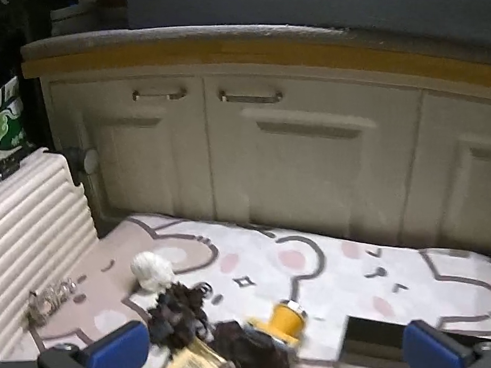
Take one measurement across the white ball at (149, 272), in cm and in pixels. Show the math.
Real size ≈ 6.1 cm
Edges: (135, 281), (169, 261)
Apparent size = √((169 - 135)² + (281 - 261)²) = 39 px
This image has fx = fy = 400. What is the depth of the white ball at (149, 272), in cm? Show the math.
Depth = focal length · real size / apparent size = 400 · 6.1 / 39 = 62.6 cm
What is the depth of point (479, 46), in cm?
44.6
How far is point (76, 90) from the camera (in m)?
0.651
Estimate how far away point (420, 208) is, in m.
0.643
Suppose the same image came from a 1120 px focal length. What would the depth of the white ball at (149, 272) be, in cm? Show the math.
Depth = focal length · real size / apparent size = 1120 · 6.1 / 39 = 175.2 cm
